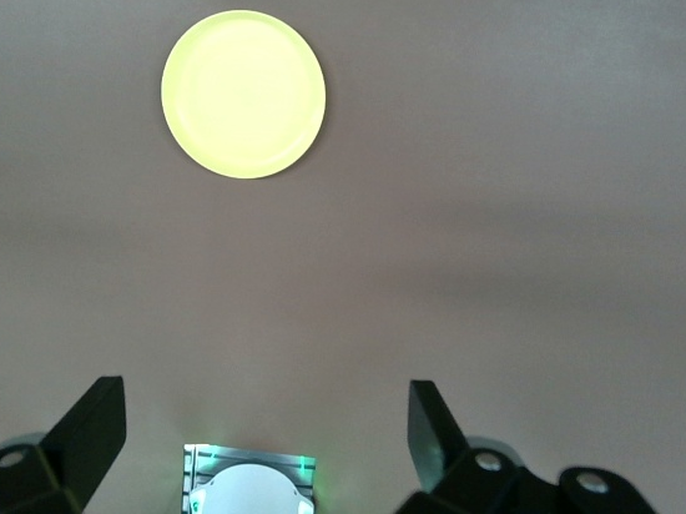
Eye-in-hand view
Prompt: Measure how far the bright yellow round plate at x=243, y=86 is from the gripper's fingertips.
A. 77cm
B. 45cm
Response: B

